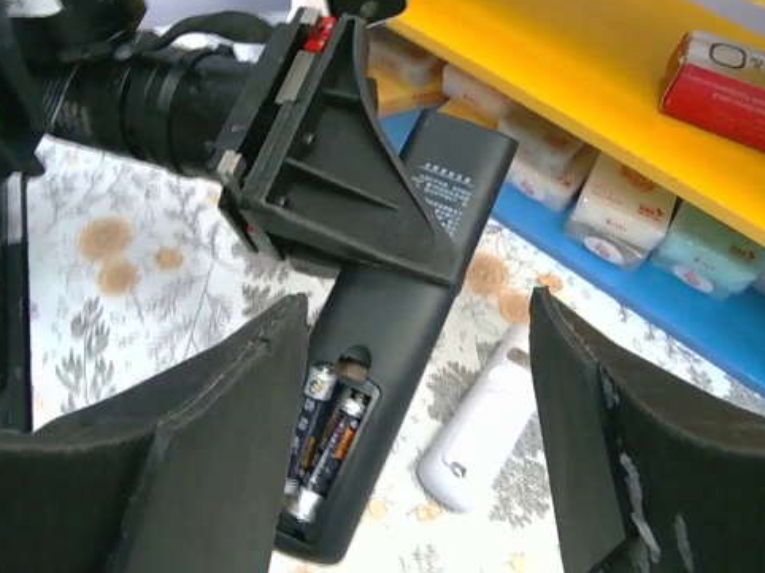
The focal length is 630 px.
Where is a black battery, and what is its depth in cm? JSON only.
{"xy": [351, 407], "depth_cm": 21.9}
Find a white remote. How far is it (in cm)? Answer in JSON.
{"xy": [461, 465], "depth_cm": 39.4}
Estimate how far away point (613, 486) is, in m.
0.083
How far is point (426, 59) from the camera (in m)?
0.558
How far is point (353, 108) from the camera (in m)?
0.259
